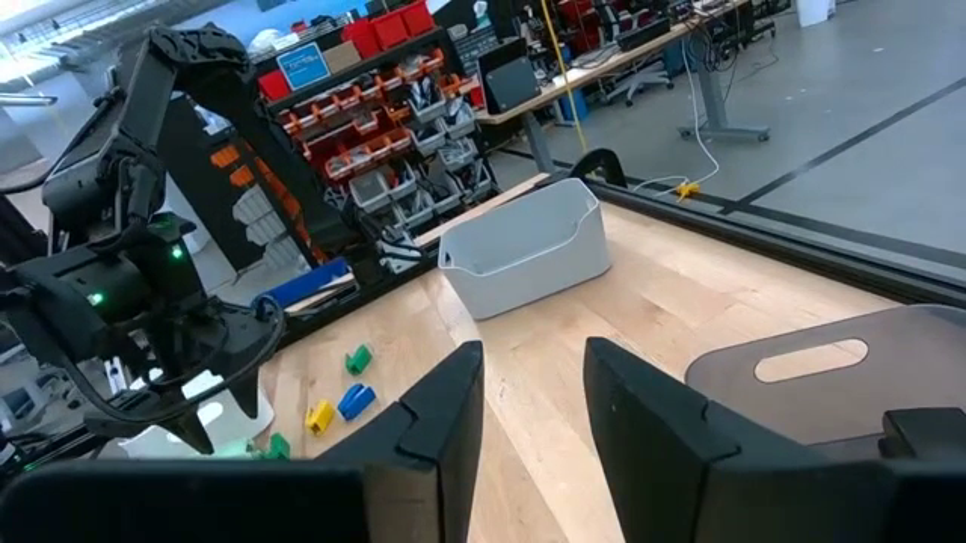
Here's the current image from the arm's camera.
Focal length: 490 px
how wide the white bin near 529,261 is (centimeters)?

About 17.9 centimeters

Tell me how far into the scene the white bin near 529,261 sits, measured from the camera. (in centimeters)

About 54.1 centimeters

